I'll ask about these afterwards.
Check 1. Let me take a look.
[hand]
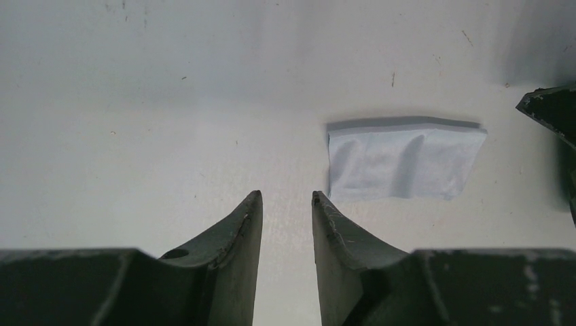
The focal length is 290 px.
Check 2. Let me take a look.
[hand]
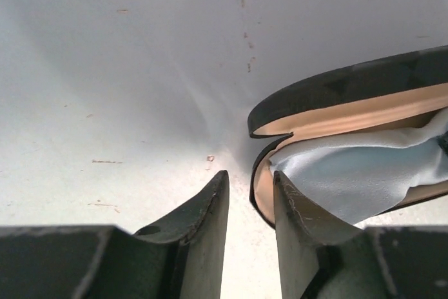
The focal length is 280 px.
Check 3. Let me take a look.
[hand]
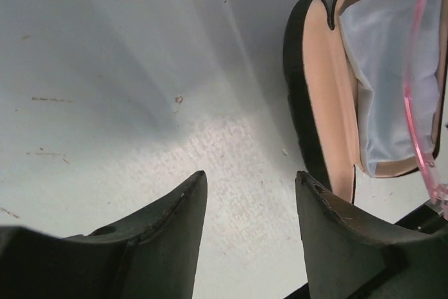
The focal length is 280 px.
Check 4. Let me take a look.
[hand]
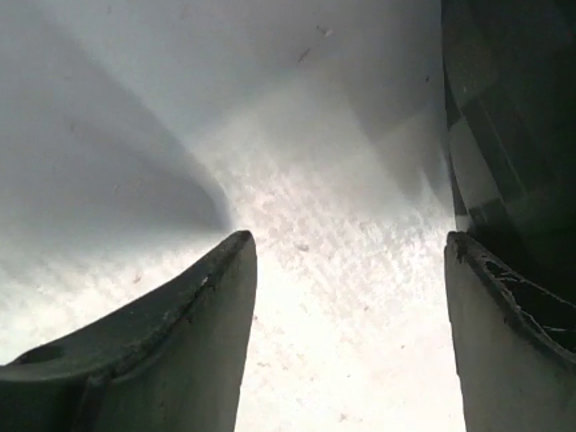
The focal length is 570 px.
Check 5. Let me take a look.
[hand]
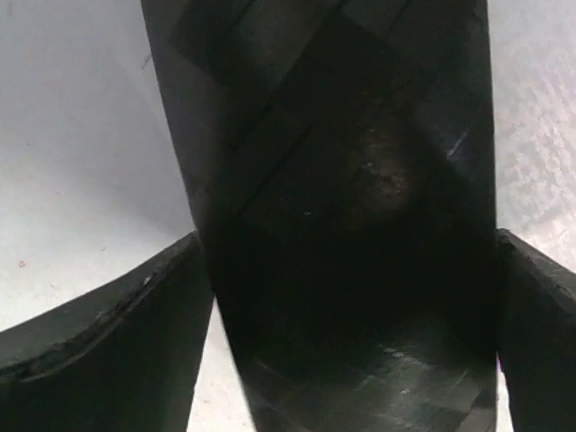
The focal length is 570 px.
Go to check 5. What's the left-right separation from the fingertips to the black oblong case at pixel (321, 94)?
left: 4 mm
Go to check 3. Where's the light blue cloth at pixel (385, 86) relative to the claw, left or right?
right
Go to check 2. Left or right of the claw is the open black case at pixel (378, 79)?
right
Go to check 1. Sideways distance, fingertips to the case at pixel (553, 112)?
right: 184 mm
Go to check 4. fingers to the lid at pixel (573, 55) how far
74 mm
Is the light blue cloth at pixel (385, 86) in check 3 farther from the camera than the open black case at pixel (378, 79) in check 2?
yes
